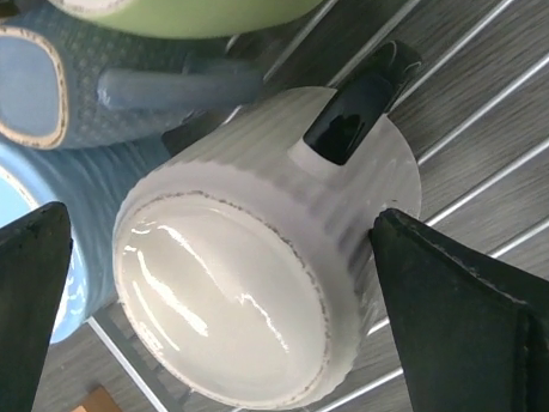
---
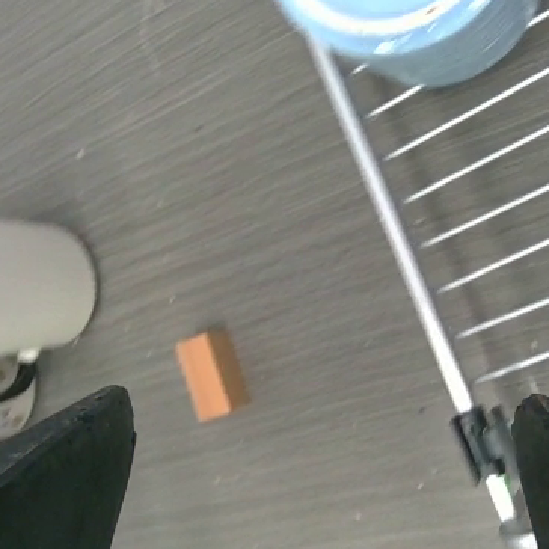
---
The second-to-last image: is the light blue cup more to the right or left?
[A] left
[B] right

A

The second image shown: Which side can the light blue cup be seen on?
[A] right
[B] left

A

